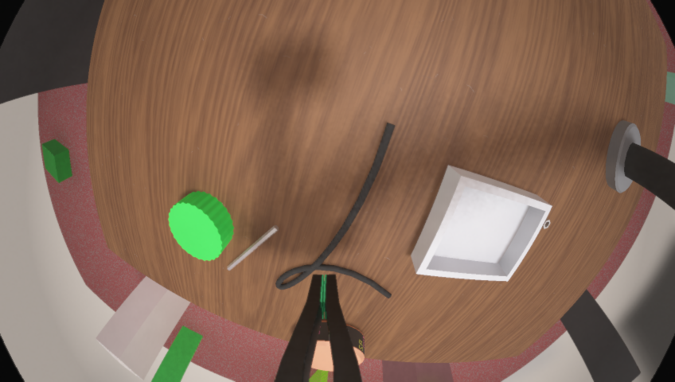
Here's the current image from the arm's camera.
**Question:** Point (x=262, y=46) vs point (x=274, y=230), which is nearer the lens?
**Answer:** point (x=262, y=46)

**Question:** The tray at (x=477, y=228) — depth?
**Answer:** 16.9 cm

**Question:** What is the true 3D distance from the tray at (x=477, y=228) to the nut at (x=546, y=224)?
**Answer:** 9.5 cm

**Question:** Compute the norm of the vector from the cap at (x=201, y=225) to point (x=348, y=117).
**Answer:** 14.2 cm

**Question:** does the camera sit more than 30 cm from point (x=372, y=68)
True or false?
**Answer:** false

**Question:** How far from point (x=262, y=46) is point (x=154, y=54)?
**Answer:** 11.1 cm

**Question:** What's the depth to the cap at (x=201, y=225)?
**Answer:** 16.2 cm

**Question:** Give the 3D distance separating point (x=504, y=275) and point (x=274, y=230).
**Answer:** 21.6 cm

